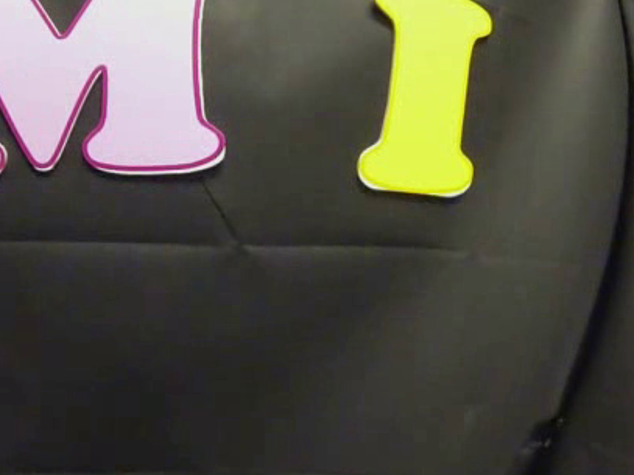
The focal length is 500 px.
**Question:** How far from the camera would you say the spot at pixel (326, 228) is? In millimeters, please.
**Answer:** 554 millimeters

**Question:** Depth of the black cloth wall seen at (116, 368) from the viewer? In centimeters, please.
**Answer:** 51.2 centimeters

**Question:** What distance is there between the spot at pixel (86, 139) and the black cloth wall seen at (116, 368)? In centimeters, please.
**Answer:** 29.3 centimeters

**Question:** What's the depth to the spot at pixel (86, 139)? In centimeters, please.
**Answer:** 48.3 centimeters

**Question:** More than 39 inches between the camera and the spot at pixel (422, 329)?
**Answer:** no

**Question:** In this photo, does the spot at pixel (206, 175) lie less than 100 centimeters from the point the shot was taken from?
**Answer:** yes

